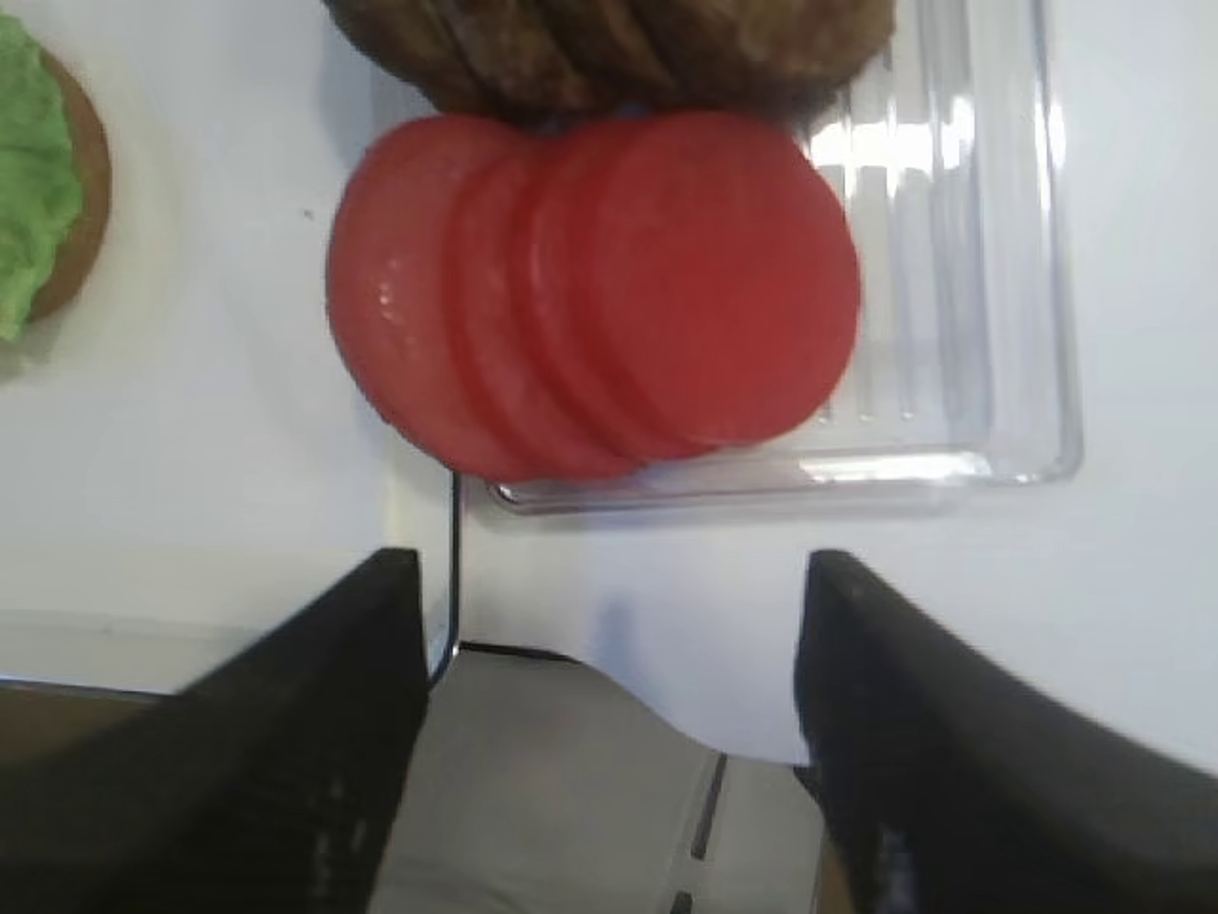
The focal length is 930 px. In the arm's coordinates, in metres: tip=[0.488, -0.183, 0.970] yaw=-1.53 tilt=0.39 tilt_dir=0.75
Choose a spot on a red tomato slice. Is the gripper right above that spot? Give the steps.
Red tomato slice: pixel (387, 246)
Where the gripper would land: (739, 477)
Gap right in the picture ≈ -0.063 m
Gap up in the picture ≈ 0.056 m
Picture right, in the arm's axes = (cos(yaw), sin(yaw)) = (cos(-1.53), sin(-1.53)) = (0.041, -0.999)
Picture up, in the arm's axes = (-sin(yaw), cos(yaw)) = (0.999, 0.041)
Move = gap right × picture right + gap up × picture up = -0.063 × (0.041, -0.999) + 0.056 × (0.999, 0.041) = (0.053, 0.065) m
New position = tip + move = (0.488, -0.183) + (0.053, 0.065) = (0.541, -0.118) m
Length of the move = √(0.053² + 0.065²) = 0.084 m
Lined up (within 0.02 m)? 0.084 ≥ 0.02, so no
